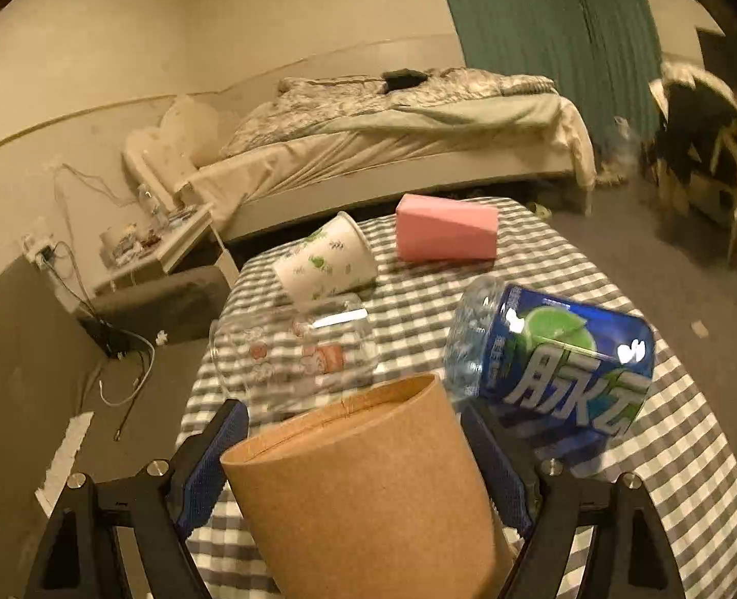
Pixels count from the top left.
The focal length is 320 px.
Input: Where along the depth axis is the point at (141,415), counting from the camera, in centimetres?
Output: 50.4 cm.
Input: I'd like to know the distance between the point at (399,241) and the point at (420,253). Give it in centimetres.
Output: 2.4 cm.
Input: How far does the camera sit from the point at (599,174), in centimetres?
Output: 163.3 cm.
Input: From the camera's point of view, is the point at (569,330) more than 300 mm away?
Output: No.
